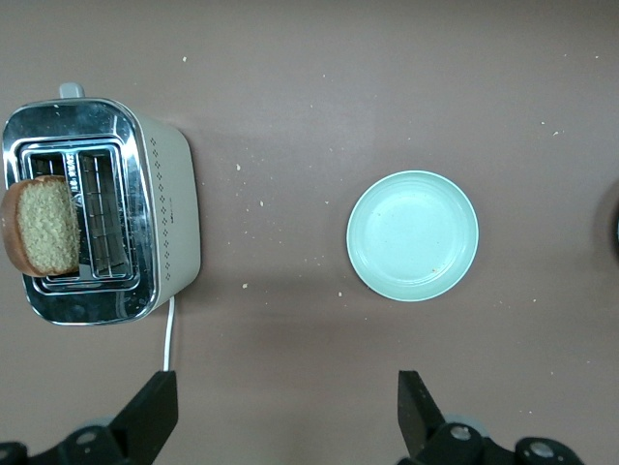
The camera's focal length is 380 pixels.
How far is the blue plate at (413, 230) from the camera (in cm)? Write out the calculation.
Actual span ≈ 19.8 cm
Edge pixels: (365, 283), (459, 189)
Span in pixels = √((459 − 365)² + (283 − 189)²) = 133 px
Depth = focal length × actual span ÷ span in pixels = 380 × 19.8 ÷ 133 = 56.6 cm
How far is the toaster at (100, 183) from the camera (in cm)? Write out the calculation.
Actual span ≈ 24.0 cm
Edge pixels: (88, 98), (120, 321)
Span in pixels = √((120 − 88)² + (321 − 98)²) = 225 px
Depth = focal length × actual span ÷ span in pixels = 380 × 24.0 ÷ 225 = 40.5 cm
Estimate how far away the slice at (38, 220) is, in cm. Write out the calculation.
Actual span ≈ 9.7 cm
Edge pixels: (33, 179), (46, 274)
Span in pixels = √((46 − 33)² + (274 − 179)²) = 96 px
Depth = focal length × actual span ÷ span in pixels = 380 × 9.7 ÷ 96 = 38.4 cm
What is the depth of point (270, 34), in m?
0.546
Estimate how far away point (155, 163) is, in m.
0.422
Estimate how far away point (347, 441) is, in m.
0.624
